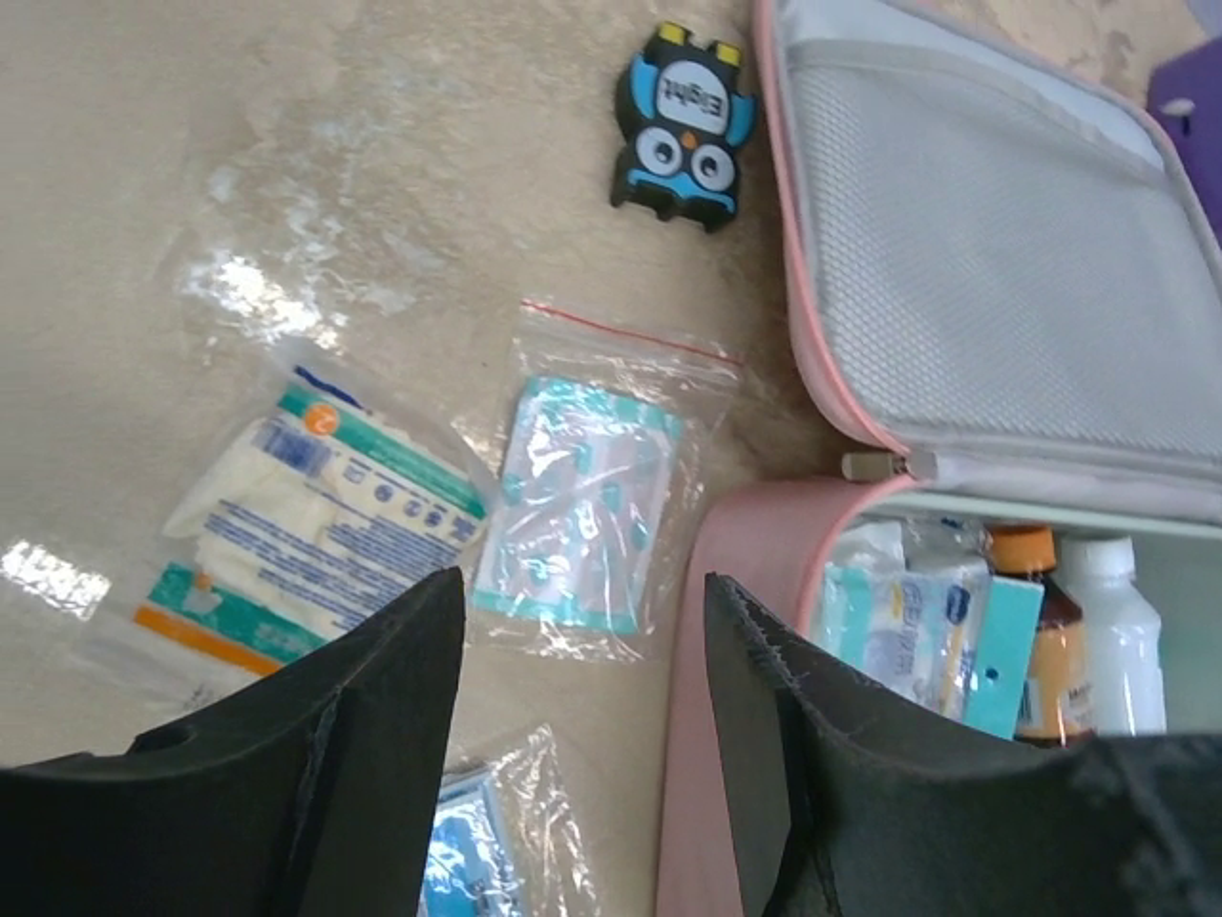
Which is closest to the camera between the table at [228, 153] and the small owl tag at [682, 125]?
table
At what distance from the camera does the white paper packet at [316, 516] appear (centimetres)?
24.0
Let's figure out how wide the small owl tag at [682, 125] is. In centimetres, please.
5.3
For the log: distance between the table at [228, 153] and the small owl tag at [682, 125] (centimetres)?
16.0
